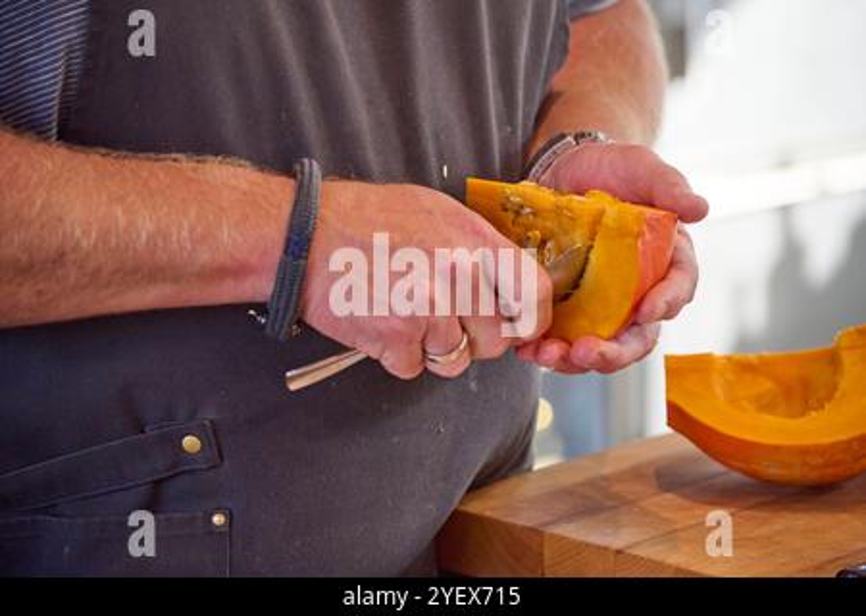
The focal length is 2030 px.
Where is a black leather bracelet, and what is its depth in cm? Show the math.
Pixel: (295, 253)
Endpoints: (278, 339), (312, 160)
Apparent size = √((312 − 278)² + (339 − 160)²) = 182 px
True size ≈ 8.2 cm
Distance from the camera = focal length × true size / apparent size = 2030 × 8.2 / 182 = 91.5 cm
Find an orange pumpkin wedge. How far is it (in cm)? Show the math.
Pixel: (591, 230)
Endpoints: (470, 178), (649, 287)
Apparent size = √((649 − 470)² + (287 − 178)²) = 210 px
True size ≈ 10.1 cm
Distance from the camera = focal length × true size / apparent size = 2030 × 10.1 / 210 = 97.6 cm
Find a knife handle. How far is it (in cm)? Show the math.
Pixel: (322, 370)
Endpoints: (285, 384), (364, 353)
Apparent size = √((364 − 285)² + (384 − 353)²) = 85 px
True size ≈ 4.0 cm
Distance from the camera = focal length × true size / apparent size = 2030 × 4.0 / 85 = 95.5 cm
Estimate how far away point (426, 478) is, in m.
1.05
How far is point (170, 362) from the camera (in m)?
0.96
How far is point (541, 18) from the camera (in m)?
1.15
